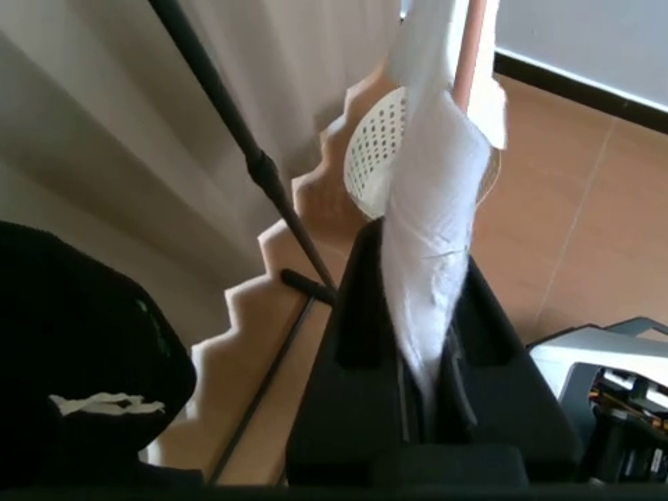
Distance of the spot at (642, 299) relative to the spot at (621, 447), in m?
Looks like 0.435 metres.
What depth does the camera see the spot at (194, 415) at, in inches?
50.7 inches from the camera.
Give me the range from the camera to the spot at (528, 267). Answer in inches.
50.0 inches or so.
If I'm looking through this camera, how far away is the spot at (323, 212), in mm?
Roughly 1442 millimetres from the viewpoint.
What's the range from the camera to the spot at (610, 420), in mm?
I'd say 963 millimetres.
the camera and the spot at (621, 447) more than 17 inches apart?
yes
